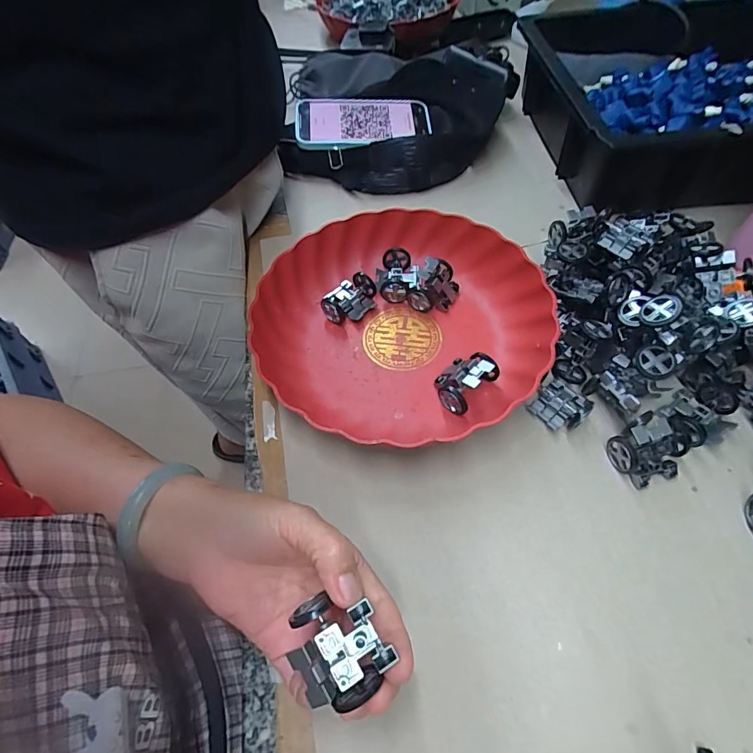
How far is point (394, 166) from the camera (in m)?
0.554
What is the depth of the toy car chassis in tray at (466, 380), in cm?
35.6
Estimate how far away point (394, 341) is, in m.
0.363
